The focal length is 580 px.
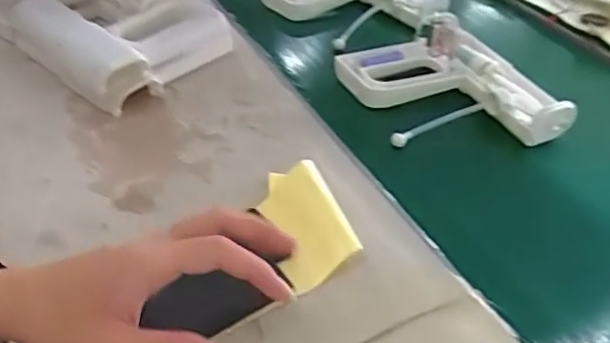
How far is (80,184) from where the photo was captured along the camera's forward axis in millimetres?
540

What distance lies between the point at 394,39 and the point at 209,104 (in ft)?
0.870

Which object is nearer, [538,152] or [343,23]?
[538,152]

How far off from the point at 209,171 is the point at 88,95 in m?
0.172

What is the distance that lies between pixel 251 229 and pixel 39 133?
1.156 feet

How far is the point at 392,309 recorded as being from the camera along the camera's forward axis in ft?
1.503

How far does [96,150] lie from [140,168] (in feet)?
0.182

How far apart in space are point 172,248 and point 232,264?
0.114 ft

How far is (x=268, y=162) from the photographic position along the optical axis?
0.581 metres

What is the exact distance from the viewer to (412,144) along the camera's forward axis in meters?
0.620

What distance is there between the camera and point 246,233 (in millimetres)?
343

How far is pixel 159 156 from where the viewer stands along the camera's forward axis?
0.590 meters

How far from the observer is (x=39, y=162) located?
22.16 inches

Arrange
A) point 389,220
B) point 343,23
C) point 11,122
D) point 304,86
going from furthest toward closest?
1. point 343,23
2. point 304,86
3. point 11,122
4. point 389,220

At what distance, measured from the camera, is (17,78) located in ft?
2.146

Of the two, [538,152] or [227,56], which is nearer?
[538,152]

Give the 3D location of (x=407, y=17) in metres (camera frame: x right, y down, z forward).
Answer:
(0.143, -0.216, 0.821)

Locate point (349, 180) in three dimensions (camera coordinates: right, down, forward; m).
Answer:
(0.042, 0.009, 0.559)

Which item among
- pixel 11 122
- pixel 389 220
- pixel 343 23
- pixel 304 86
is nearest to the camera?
pixel 389 220

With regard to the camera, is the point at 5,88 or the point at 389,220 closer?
the point at 389,220

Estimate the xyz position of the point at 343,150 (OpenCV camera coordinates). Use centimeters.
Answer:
(3.9, -2.1, 59.0)

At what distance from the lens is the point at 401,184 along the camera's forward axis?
63.4cm

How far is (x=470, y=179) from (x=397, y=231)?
169 millimetres
